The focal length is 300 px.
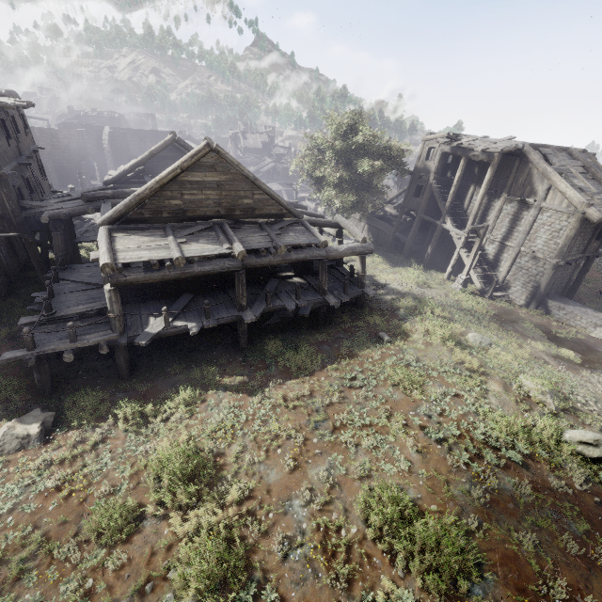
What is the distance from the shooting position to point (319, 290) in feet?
48.8

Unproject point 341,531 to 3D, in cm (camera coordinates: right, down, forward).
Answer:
(93, 524, 683)

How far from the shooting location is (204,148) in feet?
38.3

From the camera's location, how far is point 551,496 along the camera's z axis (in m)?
7.43

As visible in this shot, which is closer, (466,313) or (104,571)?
(104,571)

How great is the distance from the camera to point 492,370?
39.8 ft

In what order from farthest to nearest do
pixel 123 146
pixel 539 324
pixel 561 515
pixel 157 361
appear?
pixel 123 146
pixel 539 324
pixel 157 361
pixel 561 515

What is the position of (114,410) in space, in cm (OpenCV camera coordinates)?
(-596, 350, 960)

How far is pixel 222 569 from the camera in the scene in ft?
20.3

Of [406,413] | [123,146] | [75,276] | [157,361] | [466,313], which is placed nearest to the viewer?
[406,413]

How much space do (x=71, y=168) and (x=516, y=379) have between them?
174 ft

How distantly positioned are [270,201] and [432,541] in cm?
1299

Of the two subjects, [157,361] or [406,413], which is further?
[157,361]

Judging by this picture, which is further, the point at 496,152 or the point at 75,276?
the point at 496,152

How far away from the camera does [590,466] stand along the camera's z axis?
857 cm

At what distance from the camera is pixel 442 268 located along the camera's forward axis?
26.2 meters

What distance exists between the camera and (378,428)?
9.39 meters

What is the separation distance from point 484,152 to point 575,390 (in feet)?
50.6

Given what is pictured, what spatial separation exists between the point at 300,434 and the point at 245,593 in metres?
3.93

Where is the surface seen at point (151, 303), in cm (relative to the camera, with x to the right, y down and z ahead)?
(-631, 10, 1273)

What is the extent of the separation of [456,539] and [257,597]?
4314 mm

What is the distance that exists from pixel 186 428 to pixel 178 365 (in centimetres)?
343

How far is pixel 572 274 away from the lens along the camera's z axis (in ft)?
66.2
